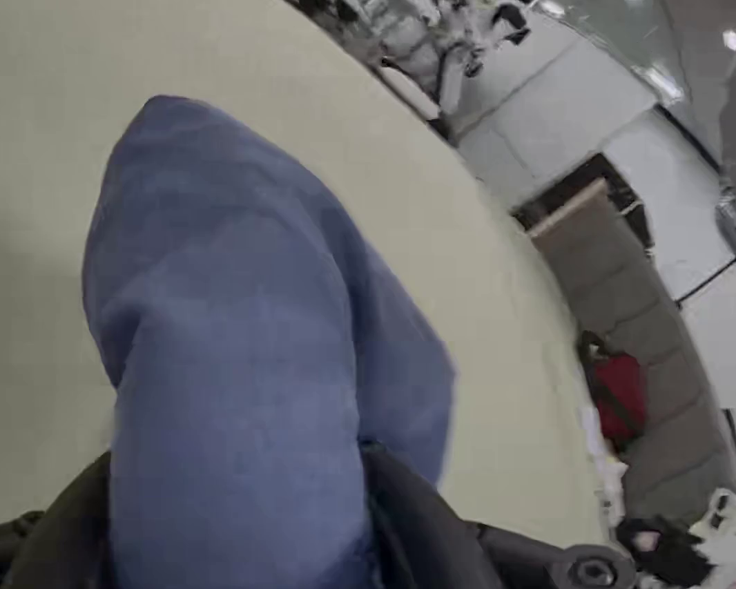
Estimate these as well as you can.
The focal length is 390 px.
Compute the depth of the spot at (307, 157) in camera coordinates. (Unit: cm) 36.5cm, roughly.
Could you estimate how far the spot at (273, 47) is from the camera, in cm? It's 48.0cm away.
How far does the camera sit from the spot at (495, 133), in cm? I'd say 324.6cm.
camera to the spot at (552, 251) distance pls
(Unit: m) 1.403m from the camera.
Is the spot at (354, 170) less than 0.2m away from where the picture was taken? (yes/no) No.
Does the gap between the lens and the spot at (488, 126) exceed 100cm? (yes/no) Yes.
